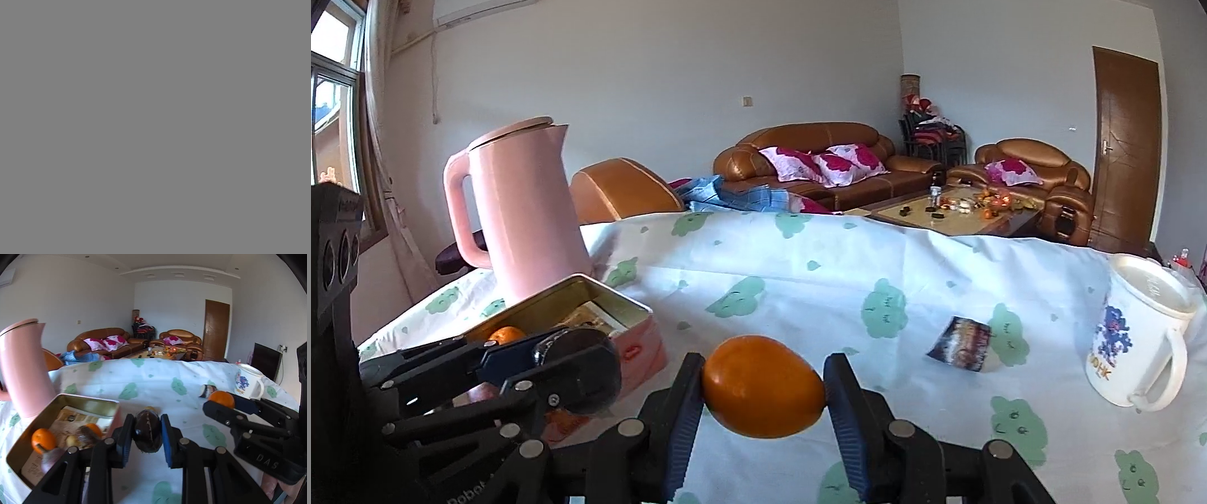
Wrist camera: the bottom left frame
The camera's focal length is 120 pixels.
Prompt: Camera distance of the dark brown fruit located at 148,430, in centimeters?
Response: about 9.4 cm

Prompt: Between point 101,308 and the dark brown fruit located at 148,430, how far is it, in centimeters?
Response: about 354.5 cm

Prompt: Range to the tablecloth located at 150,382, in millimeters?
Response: about 355 mm

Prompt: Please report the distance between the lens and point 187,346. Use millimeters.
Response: about 3210 mm

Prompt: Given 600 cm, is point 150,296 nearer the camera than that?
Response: yes

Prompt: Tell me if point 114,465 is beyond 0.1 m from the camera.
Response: no

